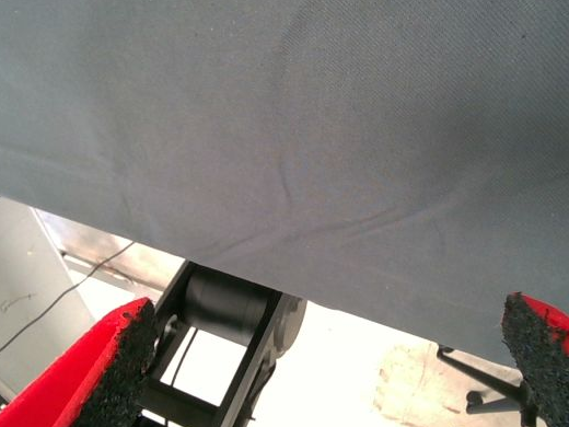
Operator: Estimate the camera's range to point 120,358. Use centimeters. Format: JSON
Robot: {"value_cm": 8.0}
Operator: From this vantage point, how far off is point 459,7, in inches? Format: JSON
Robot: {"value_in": 5.4}
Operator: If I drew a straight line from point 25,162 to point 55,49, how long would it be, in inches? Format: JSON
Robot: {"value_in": 4.7}
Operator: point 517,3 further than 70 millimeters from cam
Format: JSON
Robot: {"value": true}
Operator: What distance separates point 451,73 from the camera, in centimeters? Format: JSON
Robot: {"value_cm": 15.3}
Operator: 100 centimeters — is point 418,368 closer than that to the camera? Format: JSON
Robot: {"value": false}
